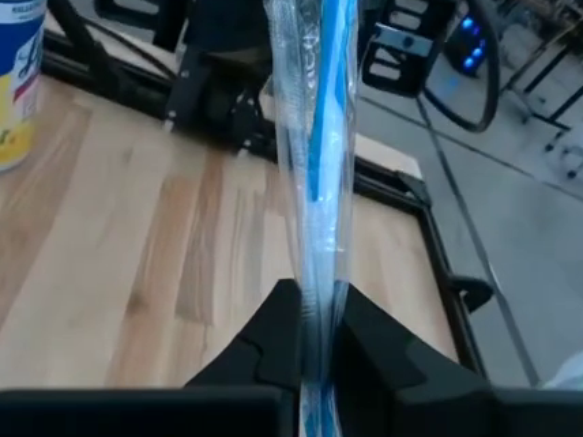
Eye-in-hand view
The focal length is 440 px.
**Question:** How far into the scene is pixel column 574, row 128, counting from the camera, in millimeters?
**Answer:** 4630 millimeters

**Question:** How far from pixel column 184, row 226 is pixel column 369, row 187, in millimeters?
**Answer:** 326 millimeters

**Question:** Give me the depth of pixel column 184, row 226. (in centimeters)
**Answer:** 48.8 centimeters

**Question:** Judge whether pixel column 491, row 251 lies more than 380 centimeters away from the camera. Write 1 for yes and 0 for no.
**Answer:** 0

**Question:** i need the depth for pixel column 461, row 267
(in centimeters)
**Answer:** 232.7 centimeters

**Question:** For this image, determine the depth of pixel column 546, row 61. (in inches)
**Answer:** 184.0 inches

